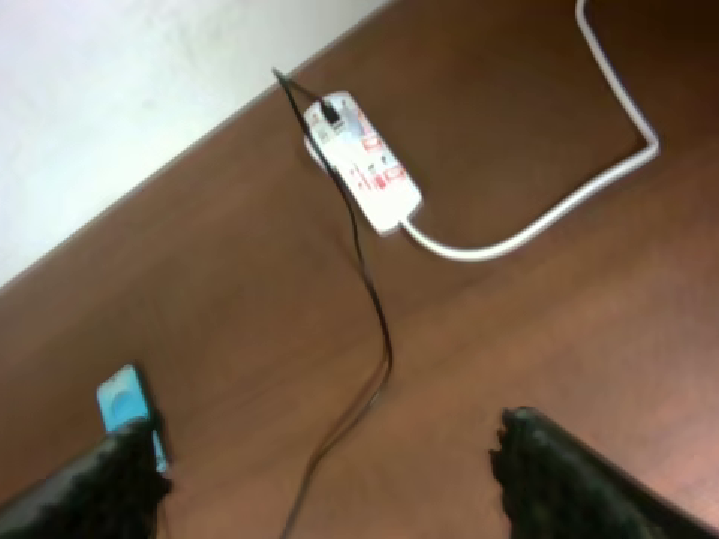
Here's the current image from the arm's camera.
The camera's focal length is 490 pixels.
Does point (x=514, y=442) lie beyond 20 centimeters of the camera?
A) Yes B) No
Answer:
B) No
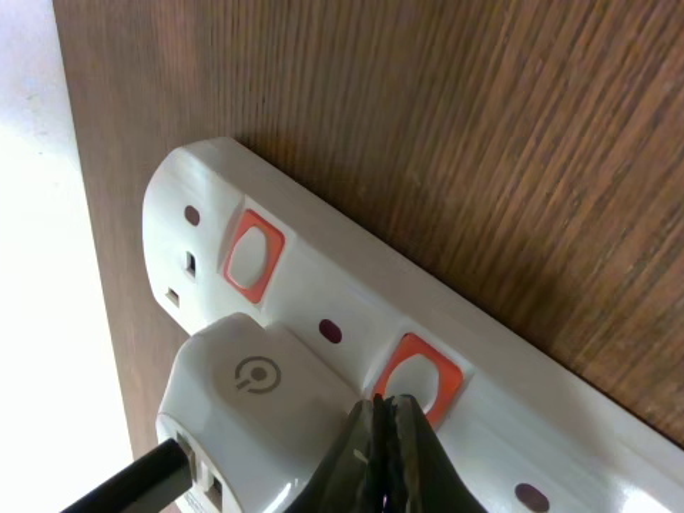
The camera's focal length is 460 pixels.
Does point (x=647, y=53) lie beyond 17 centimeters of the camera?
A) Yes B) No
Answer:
B) No
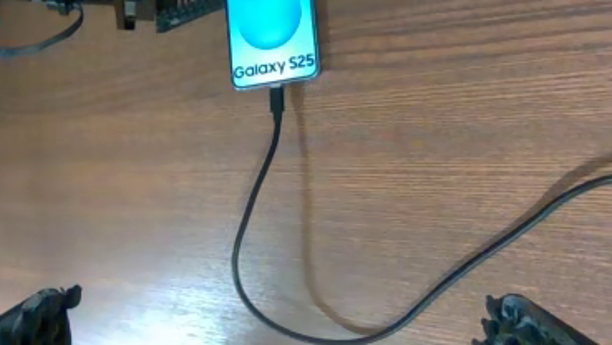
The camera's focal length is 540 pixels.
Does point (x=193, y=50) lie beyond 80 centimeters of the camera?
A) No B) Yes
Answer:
A) No
